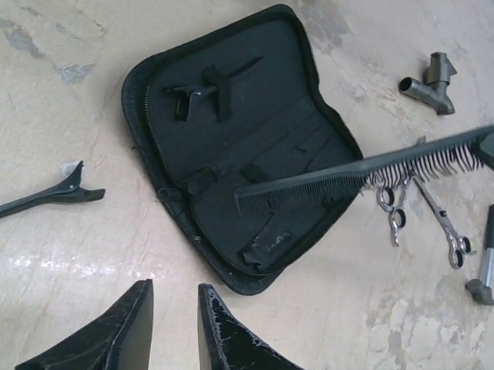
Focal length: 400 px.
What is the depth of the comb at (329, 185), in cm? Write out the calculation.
Actual size ≈ 16.4 cm
Endpoints: (237, 209), (473, 149)
Size in the image = √((473 − 237)² + (209 − 149)²) = 244 px
Distance = focal length × actual size ÷ size in the image = 400 × 16.4 ÷ 244 = 26.9 cm
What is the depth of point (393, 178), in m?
0.254
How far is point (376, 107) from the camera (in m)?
0.470
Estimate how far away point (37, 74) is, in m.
0.261
